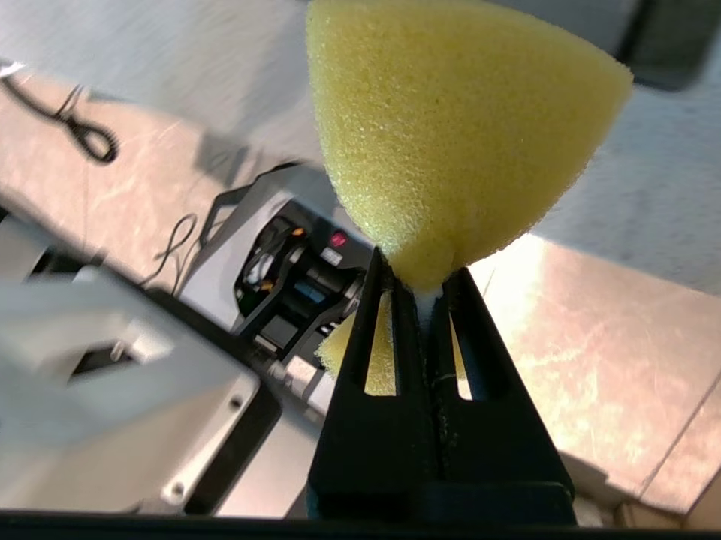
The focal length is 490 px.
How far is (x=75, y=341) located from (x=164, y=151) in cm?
111.1

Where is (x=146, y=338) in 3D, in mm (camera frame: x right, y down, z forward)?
(-184, 59, 419)

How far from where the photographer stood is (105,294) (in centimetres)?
41.6

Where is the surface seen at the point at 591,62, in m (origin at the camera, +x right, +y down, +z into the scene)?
(0.041, -0.037, 0.086)

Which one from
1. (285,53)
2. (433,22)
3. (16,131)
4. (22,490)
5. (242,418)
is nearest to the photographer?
(433,22)

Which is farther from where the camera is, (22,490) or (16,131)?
(16,131)

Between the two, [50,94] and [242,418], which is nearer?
[242,418]

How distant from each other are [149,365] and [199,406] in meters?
0.054

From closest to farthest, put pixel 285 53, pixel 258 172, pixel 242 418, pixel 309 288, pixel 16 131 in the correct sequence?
pixel 285 53, pixel 242 418, pixel 309 288, pixel 258 172, pixel 16 131

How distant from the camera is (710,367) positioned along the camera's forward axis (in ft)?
3.679

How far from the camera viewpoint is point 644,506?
1.276m

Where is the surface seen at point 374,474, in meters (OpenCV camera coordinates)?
(0.002, 0.029, 0.070)

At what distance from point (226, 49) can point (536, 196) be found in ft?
0.968

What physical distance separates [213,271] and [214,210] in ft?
0.471

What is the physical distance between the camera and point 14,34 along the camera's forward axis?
37.4cm

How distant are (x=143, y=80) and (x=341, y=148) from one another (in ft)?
1.060

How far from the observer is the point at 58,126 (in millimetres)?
1442

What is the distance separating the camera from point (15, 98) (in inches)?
57.46

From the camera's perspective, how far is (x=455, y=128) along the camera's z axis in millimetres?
86

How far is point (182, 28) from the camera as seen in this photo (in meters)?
0.332

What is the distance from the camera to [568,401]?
1249 millimetres

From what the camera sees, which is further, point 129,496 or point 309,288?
point 309,288

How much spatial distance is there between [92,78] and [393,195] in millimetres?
366
